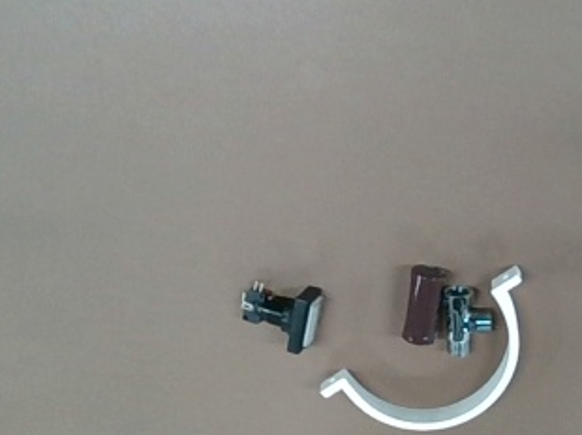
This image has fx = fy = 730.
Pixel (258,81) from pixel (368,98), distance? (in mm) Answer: Around 89 mm, point to point.
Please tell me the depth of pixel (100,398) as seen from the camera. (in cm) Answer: Maybe 69.4 cm.
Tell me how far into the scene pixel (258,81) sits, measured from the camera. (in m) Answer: Roughly 0.590 m.
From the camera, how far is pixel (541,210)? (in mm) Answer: About 569 mm from the camera.
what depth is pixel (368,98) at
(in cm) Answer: Depth: 57.5 cm.
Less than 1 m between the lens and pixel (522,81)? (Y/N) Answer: Y
